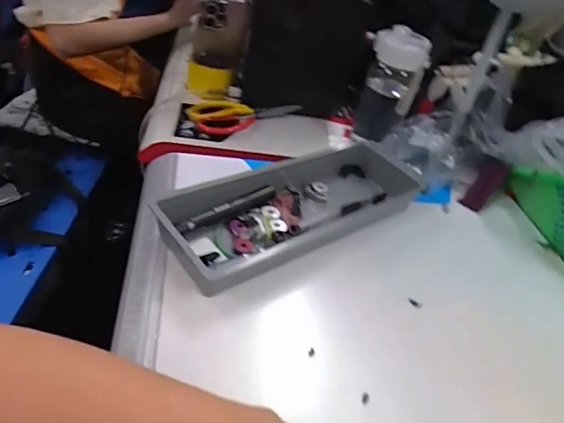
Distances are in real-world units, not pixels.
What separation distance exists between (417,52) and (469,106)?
0.13 m

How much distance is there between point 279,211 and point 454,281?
0.21 metres

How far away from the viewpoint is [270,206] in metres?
0.52

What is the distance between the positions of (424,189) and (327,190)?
0.12m

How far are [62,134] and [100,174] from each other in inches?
5.57

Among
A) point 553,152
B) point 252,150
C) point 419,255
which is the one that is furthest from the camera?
point 252,150

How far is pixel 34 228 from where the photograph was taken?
832mm

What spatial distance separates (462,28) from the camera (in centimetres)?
135.0

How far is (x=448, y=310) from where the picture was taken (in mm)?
466

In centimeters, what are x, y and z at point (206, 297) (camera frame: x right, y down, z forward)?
(-7.2, 8.1, 42.2)

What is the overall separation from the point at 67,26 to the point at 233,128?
45.5 centimetres

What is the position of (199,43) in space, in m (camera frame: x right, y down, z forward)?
(-0.133, -0.272, 0.724)

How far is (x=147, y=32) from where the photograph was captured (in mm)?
880

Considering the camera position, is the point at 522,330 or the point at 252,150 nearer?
the point at 522,330

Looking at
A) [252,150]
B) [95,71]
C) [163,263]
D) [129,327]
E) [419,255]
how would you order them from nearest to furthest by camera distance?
[129,327]
[163,263]
[419,255]
[252,150]
[95,71]

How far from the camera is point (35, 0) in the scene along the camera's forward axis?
100.5 cm

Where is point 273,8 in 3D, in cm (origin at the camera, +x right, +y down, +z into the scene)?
(-1.2, -29.3, 64.3)

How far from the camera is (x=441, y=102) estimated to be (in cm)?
78.8

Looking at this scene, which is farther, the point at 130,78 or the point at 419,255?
the point at 130,78

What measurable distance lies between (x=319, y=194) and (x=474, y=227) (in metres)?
0.20

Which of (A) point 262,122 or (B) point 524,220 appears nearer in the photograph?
(B) point 524,220

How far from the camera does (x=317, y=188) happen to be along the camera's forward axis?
22.52 inches

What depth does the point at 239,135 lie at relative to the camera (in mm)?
672
